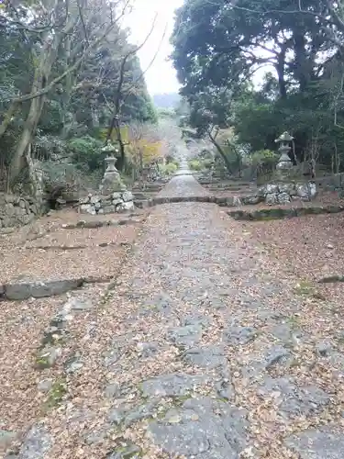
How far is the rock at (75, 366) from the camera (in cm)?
250.0
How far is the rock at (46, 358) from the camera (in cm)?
282.6
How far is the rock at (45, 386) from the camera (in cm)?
249.4
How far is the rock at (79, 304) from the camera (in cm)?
373.4
